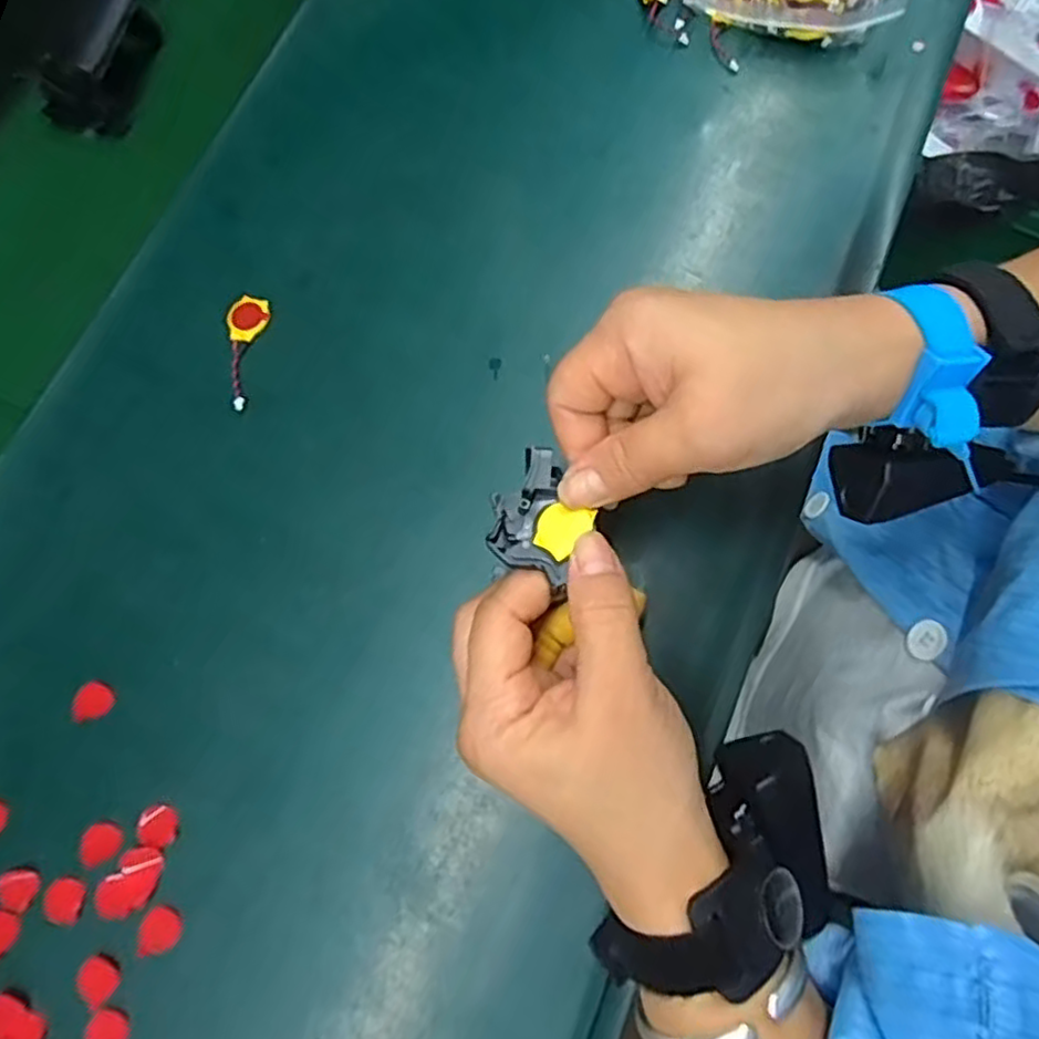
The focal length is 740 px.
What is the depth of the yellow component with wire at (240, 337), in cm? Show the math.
Endpoints: (264, 298), (232, 409)
True size ~ 5.7 cm
Size in the image = sqrt((264 - 232)**2 + (409 - 298)**2) = 116 px
Distance from the camera = focal length * true size / size in the image = 740 * 5.7 / 116 = 36.4 cm
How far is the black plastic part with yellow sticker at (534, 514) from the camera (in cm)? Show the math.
Endpoints: (563, 461), (499, 563)
True size ~ 4.4 cm
Size in the image = sqrt((563 - 499)**2 + (563 - 461)**2) = 120 px
Distance from the camera = focal length * true size / size in the image = 740 * 4.4 / 120 = 27.1 cm
